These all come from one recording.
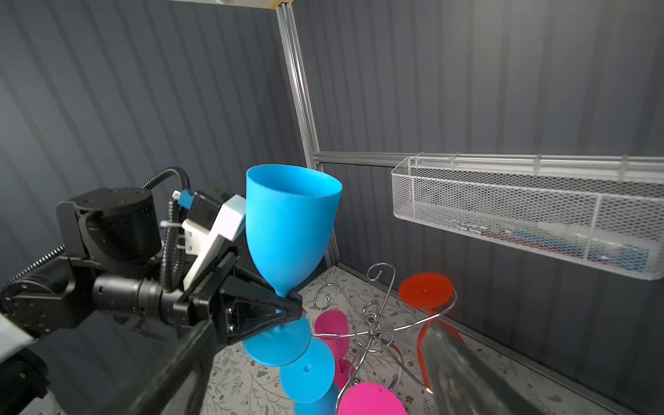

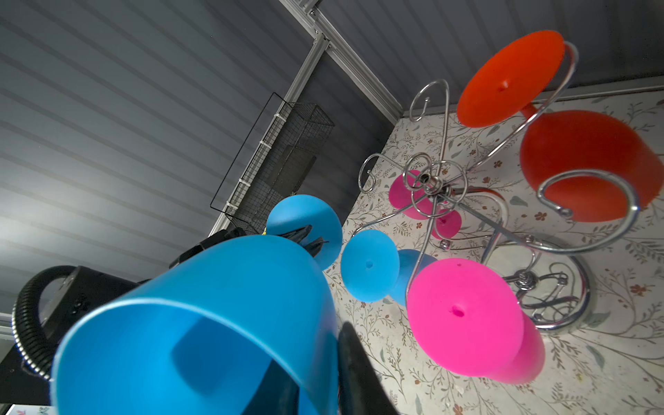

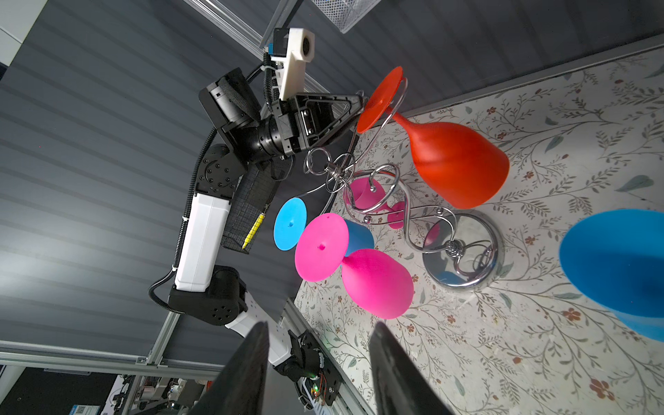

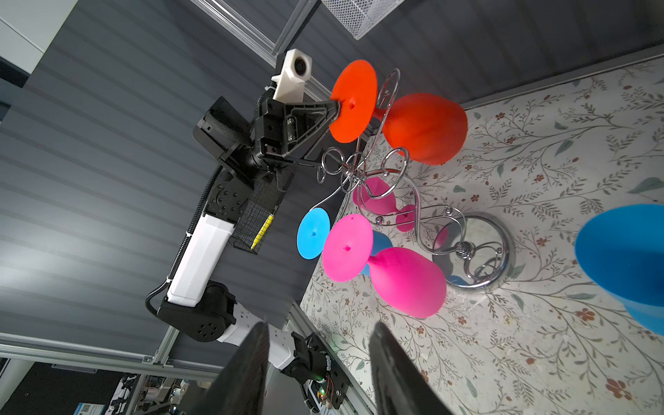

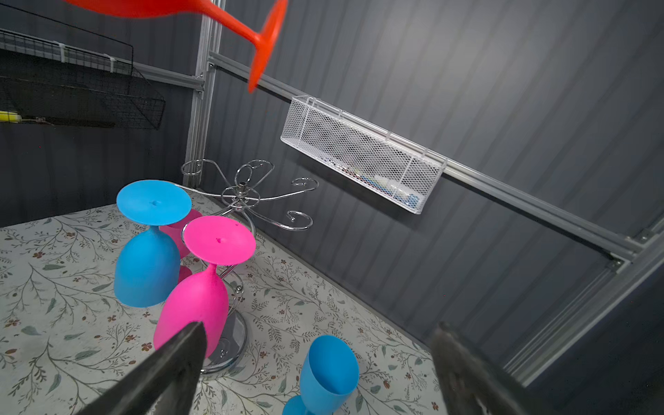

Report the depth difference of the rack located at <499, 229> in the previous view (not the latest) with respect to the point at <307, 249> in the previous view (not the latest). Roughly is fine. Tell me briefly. Roughly 3 in farther from the camera.
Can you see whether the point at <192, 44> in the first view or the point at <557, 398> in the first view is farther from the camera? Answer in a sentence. It's the point at <192, 44> in the first view.
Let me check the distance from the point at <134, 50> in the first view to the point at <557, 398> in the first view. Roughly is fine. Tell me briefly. approx 47 in
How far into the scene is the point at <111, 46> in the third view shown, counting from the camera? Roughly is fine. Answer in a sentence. The point at <111, 46> in the third view shown sits about 25 in away.
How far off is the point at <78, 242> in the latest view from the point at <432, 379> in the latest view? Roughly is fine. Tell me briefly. Around 36 in.
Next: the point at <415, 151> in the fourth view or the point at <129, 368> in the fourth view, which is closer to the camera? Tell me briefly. Should be the point at <415, 151> in the fourth view.
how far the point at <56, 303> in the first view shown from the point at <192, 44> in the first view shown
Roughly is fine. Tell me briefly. Somewhere around 26 in.
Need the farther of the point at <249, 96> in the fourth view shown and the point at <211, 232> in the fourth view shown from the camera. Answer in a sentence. The farther one is the point at <249, 96> in the fourth view shown.
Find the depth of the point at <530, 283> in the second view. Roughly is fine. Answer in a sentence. It's about 15 in away.
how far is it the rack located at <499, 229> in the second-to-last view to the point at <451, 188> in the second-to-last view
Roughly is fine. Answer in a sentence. It comes to 6 in.
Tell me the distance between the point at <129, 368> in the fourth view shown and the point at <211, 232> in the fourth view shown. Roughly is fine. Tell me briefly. About 25 in, straight-line.
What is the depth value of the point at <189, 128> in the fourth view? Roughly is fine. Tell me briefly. Around 29 in.
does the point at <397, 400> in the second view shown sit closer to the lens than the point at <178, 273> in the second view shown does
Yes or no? No.
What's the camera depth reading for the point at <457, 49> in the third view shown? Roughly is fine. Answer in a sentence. The point at <457, 49> in the third view shown sits about 21 in away.
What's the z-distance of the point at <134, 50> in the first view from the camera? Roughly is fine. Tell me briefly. 22 in or so.
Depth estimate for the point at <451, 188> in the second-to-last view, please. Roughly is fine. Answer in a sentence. The camera is 22 in from the point at <451, 188> in the second-to-last view.
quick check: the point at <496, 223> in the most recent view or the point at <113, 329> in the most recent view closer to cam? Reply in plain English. The point at <113, 329> in the most recent view, by the look of it.
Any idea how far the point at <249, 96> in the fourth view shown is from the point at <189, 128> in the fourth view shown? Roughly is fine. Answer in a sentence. It comes to 9 in.
